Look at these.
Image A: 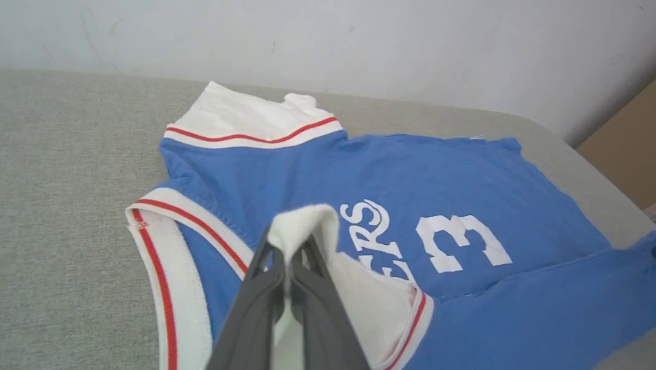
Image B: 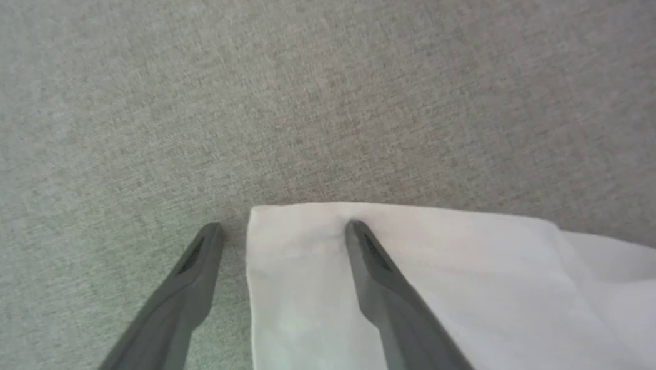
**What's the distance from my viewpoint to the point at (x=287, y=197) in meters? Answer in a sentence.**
The picture puts the point at (x=287, y=197) at a depth of 0.107 m.

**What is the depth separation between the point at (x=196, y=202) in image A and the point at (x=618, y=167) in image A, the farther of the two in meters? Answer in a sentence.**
Along the optical axis, the point at (x=618, y=167) in image A is offset behind the point at (x=196, y=202) in image A by 0.709 m.

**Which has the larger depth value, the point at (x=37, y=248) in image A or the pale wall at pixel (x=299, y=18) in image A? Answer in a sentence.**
Of the point at (x=37, y=248) in image A and the pale wall at pixel (x=299, y=18) in image A, the more distant from the viewpoint is the pale wall at pixel (x=299, y=18) in image A.

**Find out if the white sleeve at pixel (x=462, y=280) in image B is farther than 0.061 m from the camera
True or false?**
true

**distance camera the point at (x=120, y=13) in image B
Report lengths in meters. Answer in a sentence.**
The point at (x=120, y=13) in image B has a depth from the camera of 0.112 m.

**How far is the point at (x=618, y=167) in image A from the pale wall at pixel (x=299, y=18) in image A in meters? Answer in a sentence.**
The direct distance between the point at (x=618, y=167) in image A and the pale wall at pixel (x=299, y=18) in image A works out to 0.987 m.

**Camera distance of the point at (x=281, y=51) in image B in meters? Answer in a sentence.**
The depth at the point at (x=281, y=51) in image B is 0.111 m.

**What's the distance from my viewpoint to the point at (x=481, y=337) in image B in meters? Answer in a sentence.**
The camera is separated from the point at (x=481, y=337) in image B by 0.106 m.

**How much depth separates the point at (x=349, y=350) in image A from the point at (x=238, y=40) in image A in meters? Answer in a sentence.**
Along the depth axis, the point at (x=238, y=40) in image A lies beyond the point at (x=349, y=350) in image A by 0.408 m.

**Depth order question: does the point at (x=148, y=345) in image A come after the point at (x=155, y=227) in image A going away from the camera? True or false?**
false

